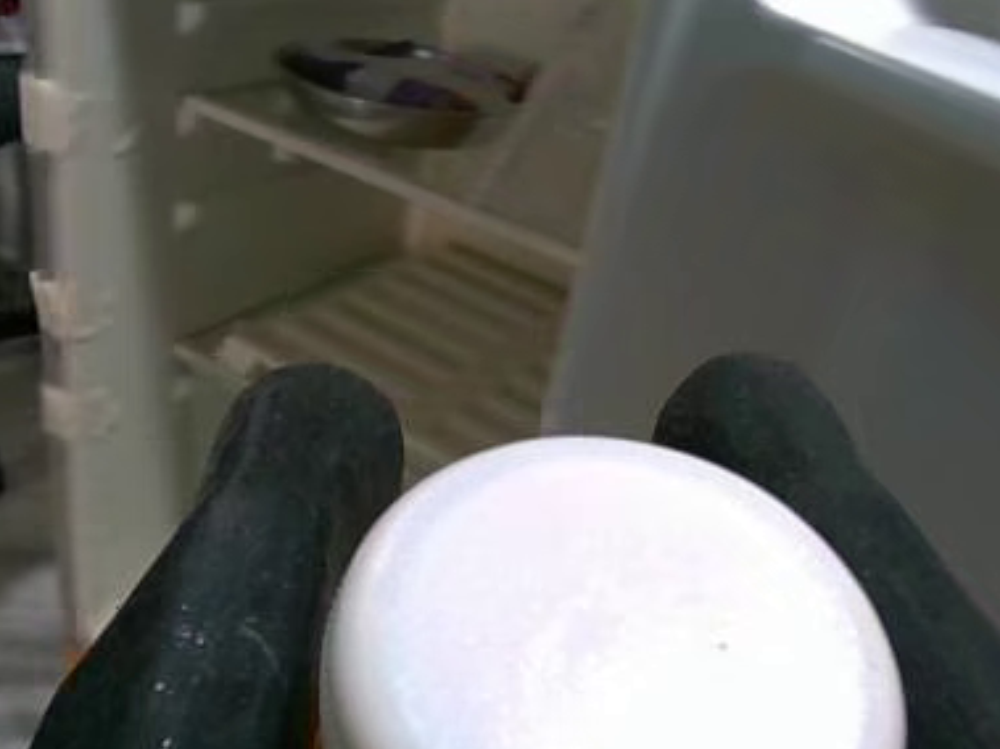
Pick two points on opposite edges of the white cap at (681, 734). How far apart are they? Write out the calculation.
Real size ≈ 3.1 cm
Endpoints: (323, 734), (903, 734)
Size in pixels = 903 − 323 = 580 px
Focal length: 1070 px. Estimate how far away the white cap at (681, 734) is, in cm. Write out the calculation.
Distance = focal length × real size / size in pixels = 1070 × 3.1 / 580 = 5.7 cm
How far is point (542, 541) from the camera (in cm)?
6.2
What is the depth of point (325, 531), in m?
0.072
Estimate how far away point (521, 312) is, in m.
0.813
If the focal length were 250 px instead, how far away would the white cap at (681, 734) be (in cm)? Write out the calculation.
Distance = focal length × real size / size in pixels = 250 × 3.1 / 580 = 1.3 cm
